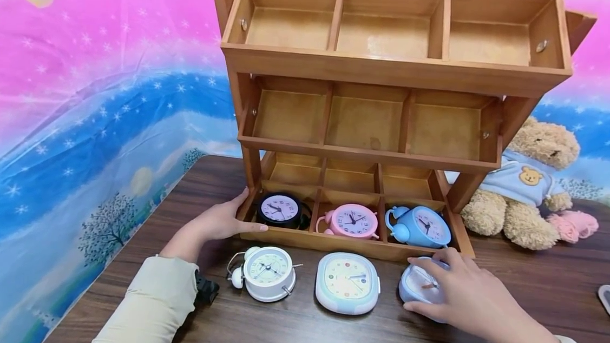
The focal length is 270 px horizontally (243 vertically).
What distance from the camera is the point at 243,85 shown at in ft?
1.35

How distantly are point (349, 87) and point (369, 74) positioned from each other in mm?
134

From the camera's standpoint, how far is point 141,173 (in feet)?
1.99

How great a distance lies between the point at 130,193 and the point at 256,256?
13.39 inches

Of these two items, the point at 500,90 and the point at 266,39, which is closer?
the point at 500,90

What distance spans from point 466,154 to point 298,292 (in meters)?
0.38

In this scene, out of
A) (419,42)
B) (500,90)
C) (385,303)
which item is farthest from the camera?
(385,303)

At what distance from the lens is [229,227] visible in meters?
0.43

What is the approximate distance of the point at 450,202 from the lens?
54.4cm

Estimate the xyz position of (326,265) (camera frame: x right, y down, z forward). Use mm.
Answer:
(36, 173, 443)

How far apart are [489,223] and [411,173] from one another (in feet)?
0.66

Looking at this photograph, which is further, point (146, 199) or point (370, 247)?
point (146, 199)

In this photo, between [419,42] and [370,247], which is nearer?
[419,42]

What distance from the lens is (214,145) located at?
72.3cm

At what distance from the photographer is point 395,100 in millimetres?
471

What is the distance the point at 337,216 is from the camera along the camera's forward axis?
1.727ft

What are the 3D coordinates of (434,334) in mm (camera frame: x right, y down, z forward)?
(189, 266, 389)

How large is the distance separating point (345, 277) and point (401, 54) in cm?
37.3

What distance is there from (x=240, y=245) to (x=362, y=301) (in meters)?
0.24

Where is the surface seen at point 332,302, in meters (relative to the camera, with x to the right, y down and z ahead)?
(0.041, 0.217, 0.398)

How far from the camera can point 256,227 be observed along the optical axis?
460 millimetres

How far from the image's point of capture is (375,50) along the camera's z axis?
14.61 inches

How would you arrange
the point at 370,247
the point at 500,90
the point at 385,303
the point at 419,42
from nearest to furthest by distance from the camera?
the point at 500,90, the point at 419,42, the point at 385,303, the point at 370,247
